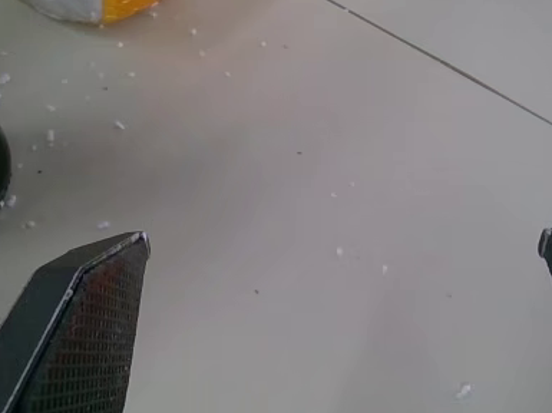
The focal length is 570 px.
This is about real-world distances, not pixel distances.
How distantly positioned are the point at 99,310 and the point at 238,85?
0.706ft

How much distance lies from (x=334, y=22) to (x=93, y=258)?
10.66 inches

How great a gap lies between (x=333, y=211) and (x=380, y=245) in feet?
0.082

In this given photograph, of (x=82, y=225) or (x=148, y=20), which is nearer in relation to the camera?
(x=82, y=225)

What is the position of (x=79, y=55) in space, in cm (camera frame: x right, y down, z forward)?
(-9.5, -7.3, 27.2)

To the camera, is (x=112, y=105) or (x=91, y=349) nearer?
(x=91, y=349)

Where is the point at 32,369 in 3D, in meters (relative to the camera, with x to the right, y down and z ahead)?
(-0.026, 0.017, 0.059)

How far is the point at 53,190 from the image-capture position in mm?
229

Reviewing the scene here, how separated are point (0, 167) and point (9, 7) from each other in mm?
111

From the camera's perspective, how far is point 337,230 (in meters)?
0.244

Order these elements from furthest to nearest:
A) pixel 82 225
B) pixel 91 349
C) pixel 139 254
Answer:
1. pixel 82 225
2. pixel 139 254
3. pixel 91 349

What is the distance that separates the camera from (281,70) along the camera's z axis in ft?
0.954

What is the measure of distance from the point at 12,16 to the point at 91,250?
0.793 ft

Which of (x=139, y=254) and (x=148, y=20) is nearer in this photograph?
(x=139, y=254)

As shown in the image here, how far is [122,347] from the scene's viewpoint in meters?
0.086

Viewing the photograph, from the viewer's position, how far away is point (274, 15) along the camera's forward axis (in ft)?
1.026

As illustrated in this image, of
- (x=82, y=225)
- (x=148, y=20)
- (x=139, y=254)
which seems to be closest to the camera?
(x=139, y=254)

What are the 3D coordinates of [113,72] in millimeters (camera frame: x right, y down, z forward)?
(-77, -64, 270)

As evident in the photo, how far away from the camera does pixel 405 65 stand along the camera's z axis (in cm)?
31.0

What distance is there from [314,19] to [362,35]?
0.091 feet

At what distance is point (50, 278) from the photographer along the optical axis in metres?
0.072

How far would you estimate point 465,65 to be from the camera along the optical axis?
0.319m

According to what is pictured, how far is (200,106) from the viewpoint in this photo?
26.7cm
